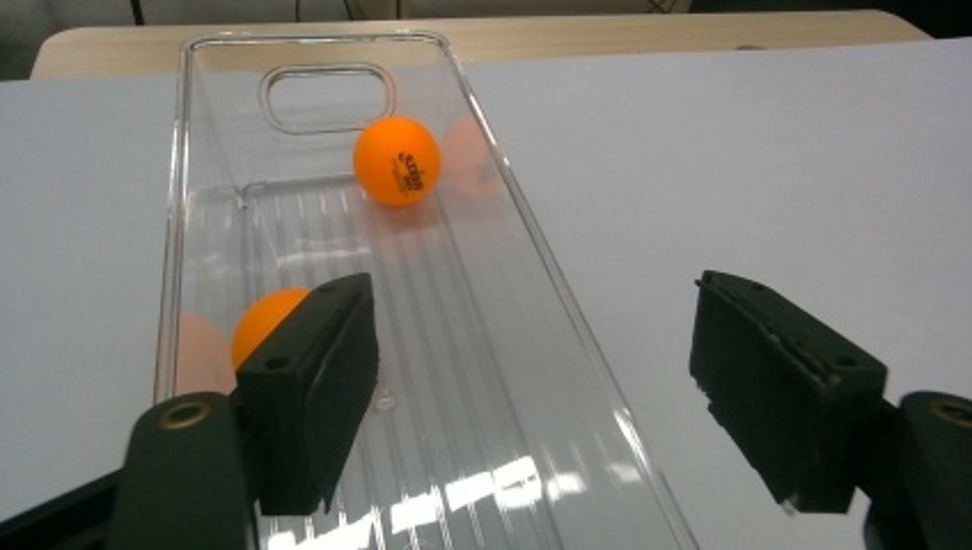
### if the fingers only open to 2 cm, is the orange ball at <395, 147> narrow enough for them? Reply YES or NO.
NO

### Tell me the move, in the camera's own directions (left/right, up/down, forward/back), that brings the tray at <498, 464> to where the orange ball at <395, 147> is. Give it in centimetres. Use signs: + is right and down and forward.
[-4.3, -12.1, +3.7]

